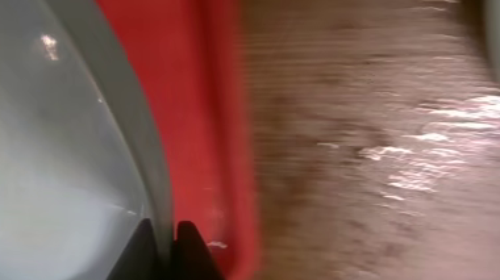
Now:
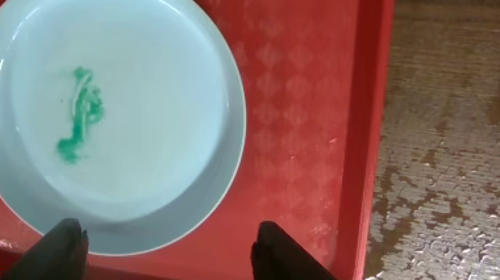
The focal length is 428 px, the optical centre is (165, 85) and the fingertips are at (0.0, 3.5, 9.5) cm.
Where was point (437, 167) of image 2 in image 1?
[345, 86]
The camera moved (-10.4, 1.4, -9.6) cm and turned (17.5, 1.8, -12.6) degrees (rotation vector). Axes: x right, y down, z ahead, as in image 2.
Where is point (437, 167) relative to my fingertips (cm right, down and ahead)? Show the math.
Match in image 1: (345, 86)
Lens distortion: small
Without the rotation = (345, 86) rotated by (-17.5, -1.8, 12.6) degrees = (321, 260)
Disparity in x = 321 - 437 = -116 px
Pixels from centre = 321 - 165 = 156 px
Depth = (focal length × move right - pixels from centre × move ahead) / disparity = (428 × (-10.4) - 156 × (-9.6)) / (-116) = (-4451.2 - (-1497.6)) / (-116) = -2953.6 / (-116) = 25.5 cm
Right of the camera ≈ 16.4 cm
Down from the camera ≈ 4.9 cm
Offset = (right, down, depth) - fingertips = (16.4, 4.9, 25.5) - (0.0, 3.5, 9.5) = (16.4, 1.4, 16.0) cm
Between the fingers? no
